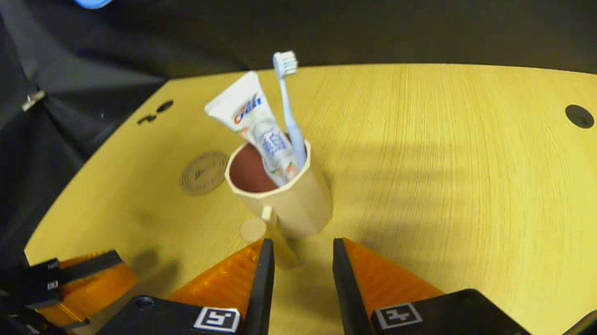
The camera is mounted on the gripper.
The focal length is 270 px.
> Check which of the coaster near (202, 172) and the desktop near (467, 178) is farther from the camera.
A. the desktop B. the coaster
B.
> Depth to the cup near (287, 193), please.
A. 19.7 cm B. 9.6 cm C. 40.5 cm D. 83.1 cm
A.
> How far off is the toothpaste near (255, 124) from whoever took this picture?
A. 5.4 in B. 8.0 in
B.
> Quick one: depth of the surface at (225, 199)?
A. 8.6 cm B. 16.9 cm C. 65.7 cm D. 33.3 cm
D.
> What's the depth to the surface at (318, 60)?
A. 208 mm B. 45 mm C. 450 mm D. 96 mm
C.
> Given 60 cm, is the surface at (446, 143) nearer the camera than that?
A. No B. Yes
B.
